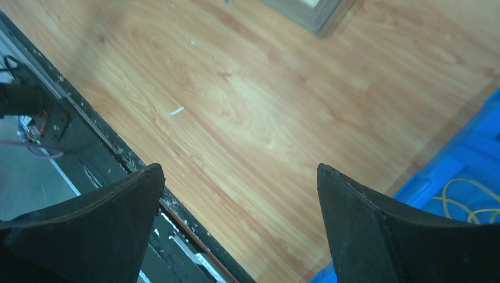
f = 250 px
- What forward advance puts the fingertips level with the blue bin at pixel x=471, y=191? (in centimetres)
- 4.0 centimeters
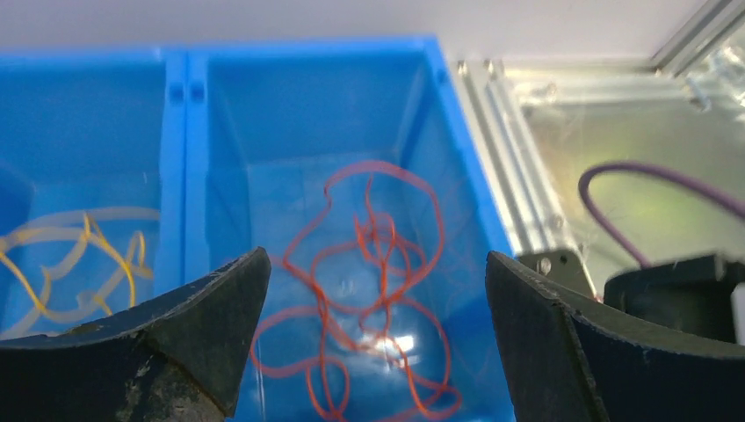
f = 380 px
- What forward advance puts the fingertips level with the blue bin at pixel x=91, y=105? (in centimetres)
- 11.1 centimeters
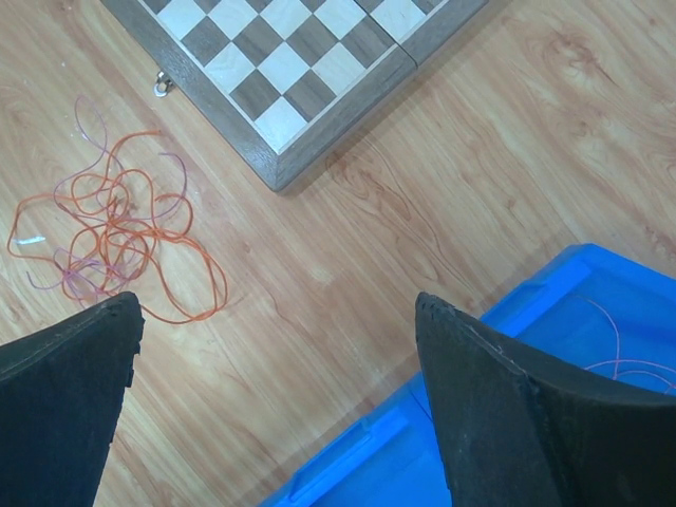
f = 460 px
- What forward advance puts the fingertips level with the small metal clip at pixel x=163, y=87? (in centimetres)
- 27.6 centimeters
